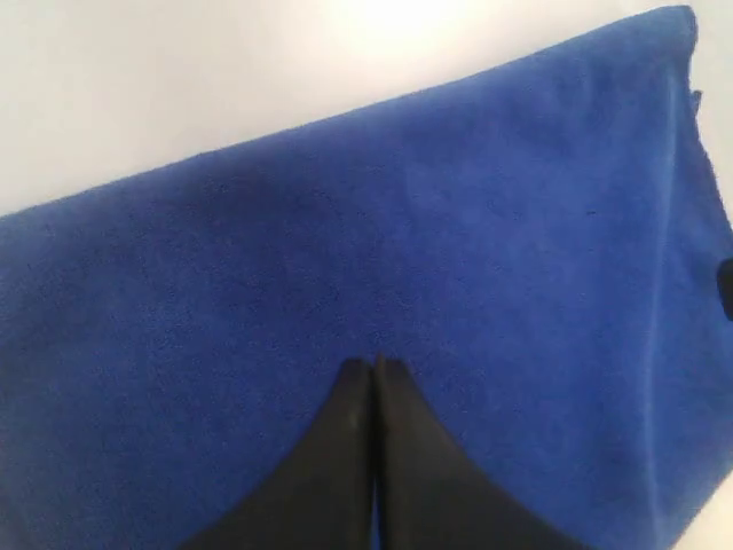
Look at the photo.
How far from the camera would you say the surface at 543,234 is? 22.8 centimetres
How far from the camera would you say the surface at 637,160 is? 26.0 centimetres
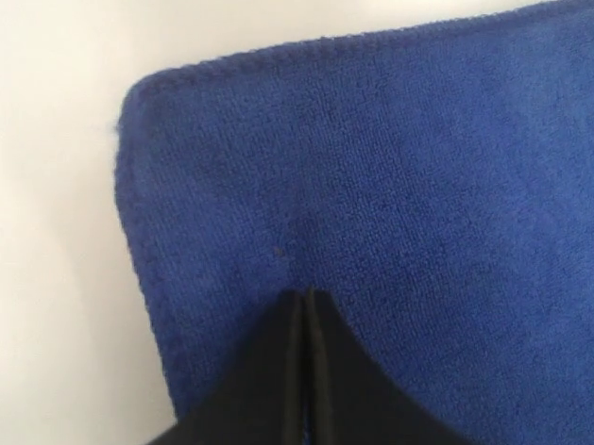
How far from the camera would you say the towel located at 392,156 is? 13.4 centimetres
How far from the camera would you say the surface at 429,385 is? 13.3 centimetres
